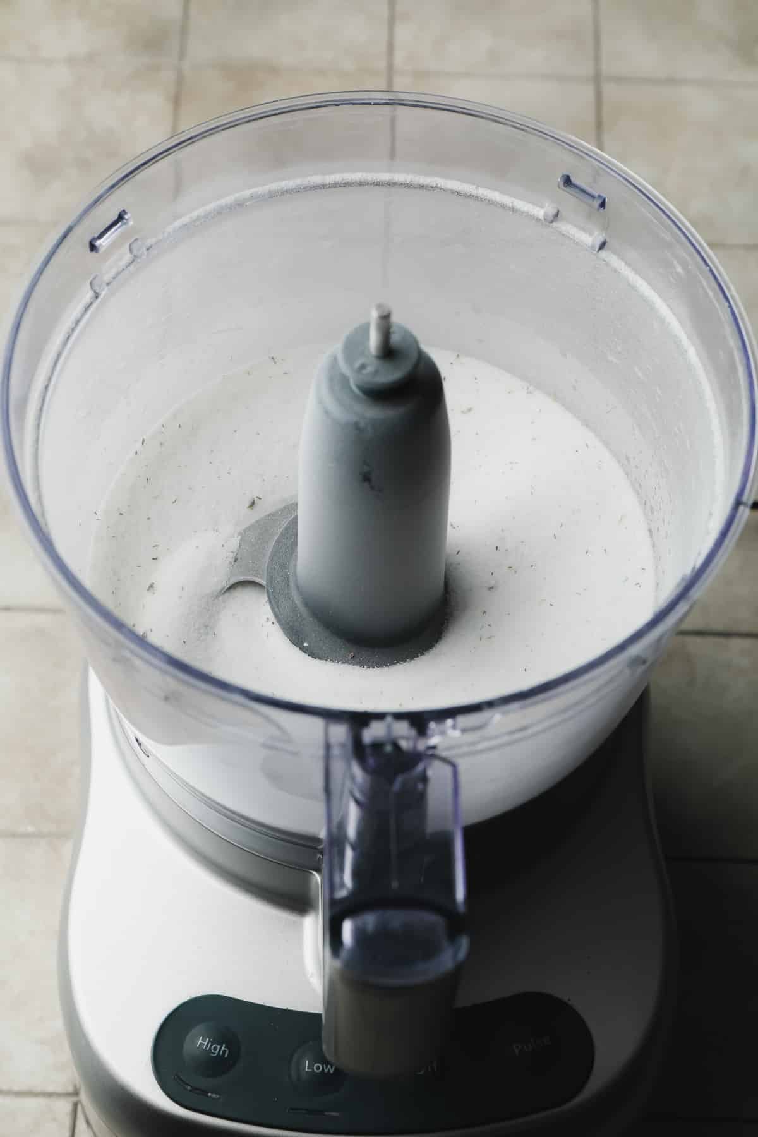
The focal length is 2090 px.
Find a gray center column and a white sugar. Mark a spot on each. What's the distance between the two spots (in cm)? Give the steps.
Gray center column: pixel (368, 503), depth ≈ 59.5 cm
White sugar: pixel (499, 544), depth ≈ 67.2 cm
Gap across the image ≈ 4.3 cm
Depth gap = 67.2 - 59.5 = 7.7 cm
Straight-line distance = √(gap across the image² + depth gap²) = √(4.3² + 7.7²) = 8.8 cm
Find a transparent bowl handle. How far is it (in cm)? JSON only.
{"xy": [391, 902], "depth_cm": 53.7}
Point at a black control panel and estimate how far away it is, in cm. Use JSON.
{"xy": [336, 1101], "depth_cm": 64.3}
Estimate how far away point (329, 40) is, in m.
0.984
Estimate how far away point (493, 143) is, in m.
0.672
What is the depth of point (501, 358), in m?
0.724
